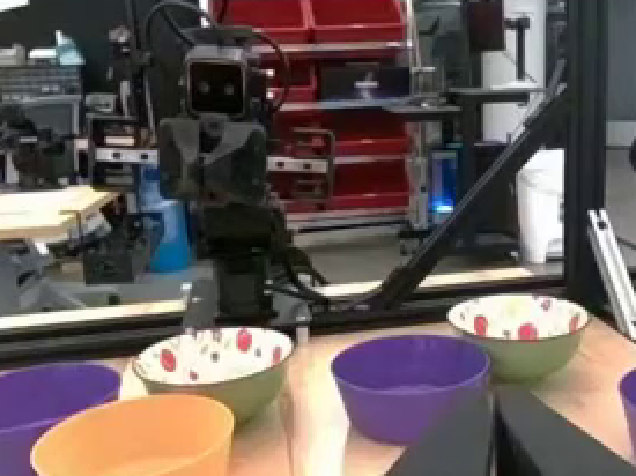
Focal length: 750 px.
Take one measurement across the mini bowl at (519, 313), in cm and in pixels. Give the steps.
Physical span: about 9.0 cm
Opposite edges: (468, 339), (579, 339)
Apparent span = 579 - 468 = 111 px
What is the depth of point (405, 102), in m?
4.65
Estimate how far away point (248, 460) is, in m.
0.53
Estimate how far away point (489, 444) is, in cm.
8.6
